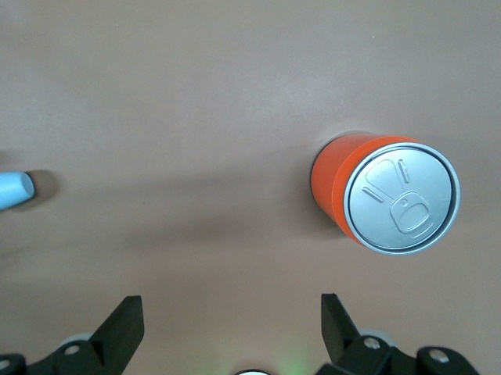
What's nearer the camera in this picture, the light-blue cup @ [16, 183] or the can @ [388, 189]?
the can

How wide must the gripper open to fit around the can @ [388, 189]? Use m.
0.162 m

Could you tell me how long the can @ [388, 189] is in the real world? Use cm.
24.3 cm

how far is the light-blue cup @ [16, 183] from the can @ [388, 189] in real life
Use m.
0.655 m

